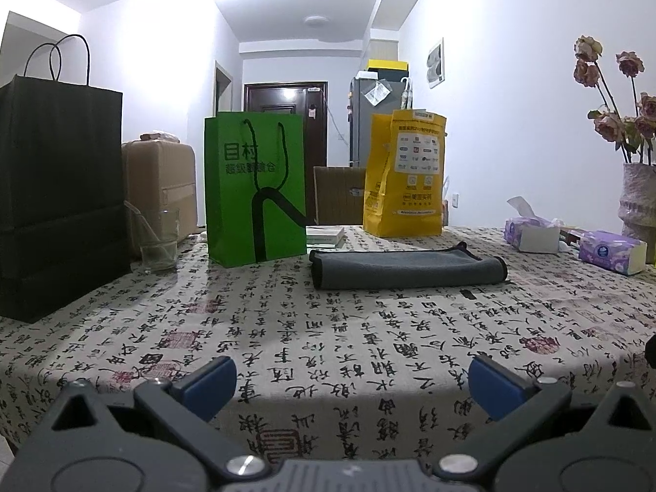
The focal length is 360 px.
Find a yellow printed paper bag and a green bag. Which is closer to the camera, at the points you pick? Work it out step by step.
Yellow printed paper bag: pixel (405, 168), depth ≈ 81.6 cm
Green bag: pixel (253, 152), depth ≈ 59.3 cm
Comparison: 59.3 < 81.6
Answer: green bag
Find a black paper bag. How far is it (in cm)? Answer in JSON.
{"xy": [48, 161], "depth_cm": 34.4}
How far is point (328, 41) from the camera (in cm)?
432.0
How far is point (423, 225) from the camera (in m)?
0.889
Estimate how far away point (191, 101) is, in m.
2.719
